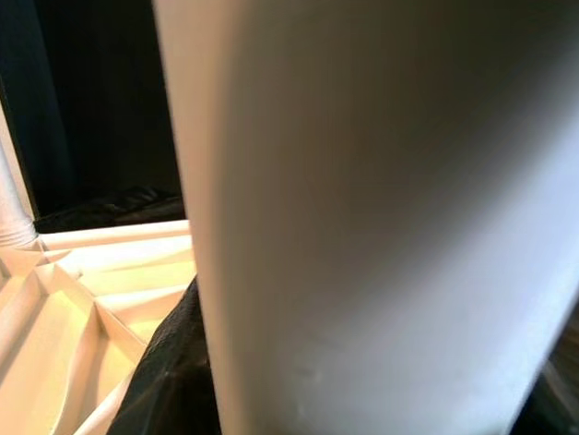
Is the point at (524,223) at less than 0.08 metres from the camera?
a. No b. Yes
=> b
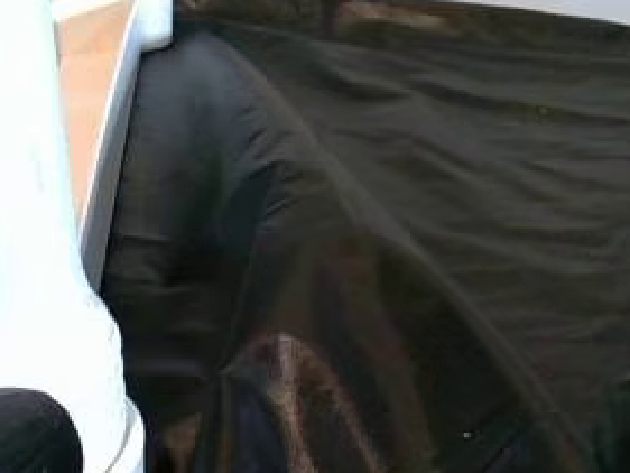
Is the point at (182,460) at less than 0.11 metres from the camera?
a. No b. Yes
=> a
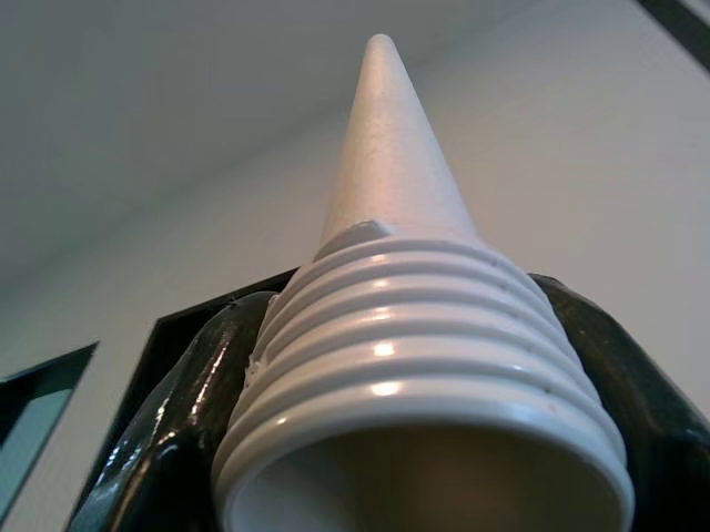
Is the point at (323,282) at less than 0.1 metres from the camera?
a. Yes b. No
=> a
